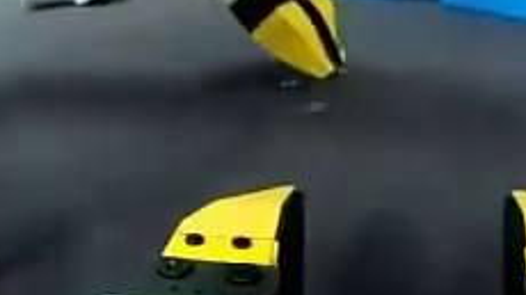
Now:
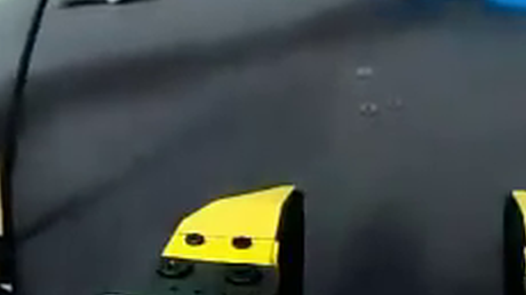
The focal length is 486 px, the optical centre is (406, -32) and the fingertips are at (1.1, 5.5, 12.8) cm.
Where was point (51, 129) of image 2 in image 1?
[21, 131]
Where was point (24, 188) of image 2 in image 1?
out of view
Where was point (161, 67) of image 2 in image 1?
[129, 69]
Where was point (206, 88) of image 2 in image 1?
[176, 91]
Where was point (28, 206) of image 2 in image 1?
[0, 206]
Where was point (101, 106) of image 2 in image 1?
[69, 107]
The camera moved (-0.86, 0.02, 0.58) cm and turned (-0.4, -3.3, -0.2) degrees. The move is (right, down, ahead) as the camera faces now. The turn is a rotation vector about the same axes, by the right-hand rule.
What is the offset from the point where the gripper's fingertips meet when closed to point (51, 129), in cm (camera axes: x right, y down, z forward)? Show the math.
In image 1: (21, 131)
Lens distortion: too large to triangulate
Depth ≈ 21.4 cm
Right of the camera ≈ -20.5 cm
Down from the camera ≈ 9.3 cm
From the fingertips = (right, down, depth) - fingertips = (-20.5, 9.3, 21.4) - (1.1, 5.5, 12.8) = (-21.6, 3.8, 8.6) cm
Would closing now pinch that exact spot? no
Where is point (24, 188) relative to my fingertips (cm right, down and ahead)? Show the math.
In image 1: out of view, so can't triangulate
Depth ≈ 15.7 cm
Right of the camera ≈ -18.0 cm
Down from the camera ≈ 10.4 cm
From the fingertips = (right, down, depth) - fingertips = (-18.0, 10.4, 15.7) - (1.1, 5.5, 12.8) = (-19.1, 4.9, 2.9) cm
Would closing now pinch that exact spot? no
